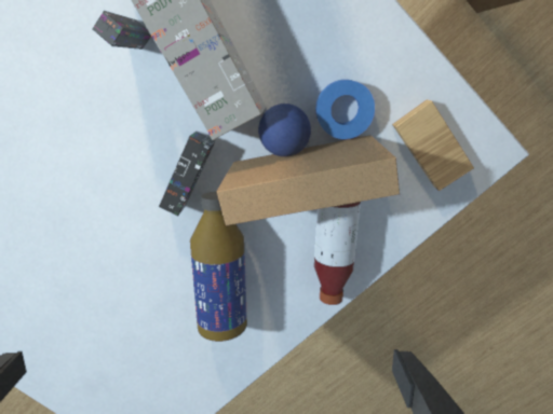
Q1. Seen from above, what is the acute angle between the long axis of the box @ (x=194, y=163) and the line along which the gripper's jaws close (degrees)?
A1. 63 deg

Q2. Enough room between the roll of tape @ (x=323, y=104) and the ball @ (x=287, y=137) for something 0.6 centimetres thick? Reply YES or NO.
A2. YES

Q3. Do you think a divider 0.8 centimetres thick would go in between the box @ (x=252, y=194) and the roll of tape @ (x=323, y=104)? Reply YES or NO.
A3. NO

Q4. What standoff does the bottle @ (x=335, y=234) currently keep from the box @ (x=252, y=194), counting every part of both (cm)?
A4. 0.9 centimetres

